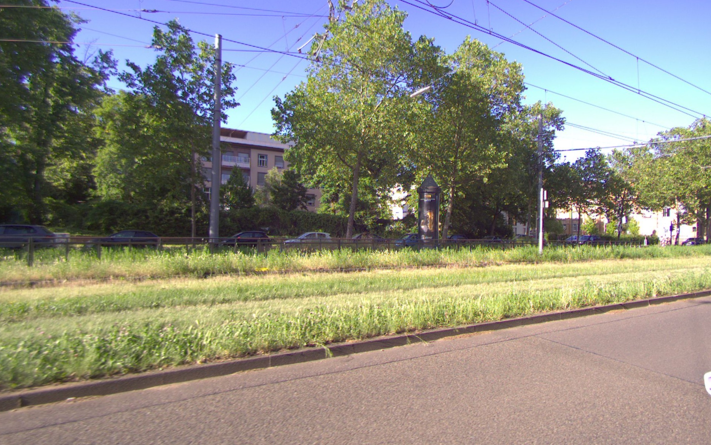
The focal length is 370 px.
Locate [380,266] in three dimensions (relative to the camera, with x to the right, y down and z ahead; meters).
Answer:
(0.85, 1.43, 12.55)

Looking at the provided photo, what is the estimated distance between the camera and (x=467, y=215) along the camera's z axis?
5466cm

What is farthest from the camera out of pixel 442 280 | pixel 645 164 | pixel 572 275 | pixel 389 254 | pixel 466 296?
pixel 645 164

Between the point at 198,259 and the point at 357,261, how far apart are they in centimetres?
488

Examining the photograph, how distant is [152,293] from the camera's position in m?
6.72

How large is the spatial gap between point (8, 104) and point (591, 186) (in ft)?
165

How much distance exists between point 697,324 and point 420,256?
855cm

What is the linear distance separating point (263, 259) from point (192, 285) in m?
3.39

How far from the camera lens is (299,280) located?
29.9ft

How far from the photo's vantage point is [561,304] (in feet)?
22.1

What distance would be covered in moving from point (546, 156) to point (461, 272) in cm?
3281

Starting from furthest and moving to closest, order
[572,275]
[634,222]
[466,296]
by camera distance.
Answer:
[634,222]
[572,275]
[466,296]

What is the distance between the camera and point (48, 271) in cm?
855

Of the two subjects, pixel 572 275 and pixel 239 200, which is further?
pixel 239 200

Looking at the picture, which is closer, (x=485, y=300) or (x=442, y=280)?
(x=485, y=300)

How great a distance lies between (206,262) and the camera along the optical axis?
34.2ft

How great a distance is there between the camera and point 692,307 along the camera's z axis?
7.43m

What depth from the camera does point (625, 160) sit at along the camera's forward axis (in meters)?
43.4

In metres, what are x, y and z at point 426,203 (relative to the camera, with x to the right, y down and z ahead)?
(4.91, -1.25, 25.70)

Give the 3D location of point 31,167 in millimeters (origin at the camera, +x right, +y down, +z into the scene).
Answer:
(-28368, -4590, 33194)

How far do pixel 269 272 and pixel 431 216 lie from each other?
17.0m

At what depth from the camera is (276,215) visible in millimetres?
39452

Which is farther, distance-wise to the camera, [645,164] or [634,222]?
[634,222]
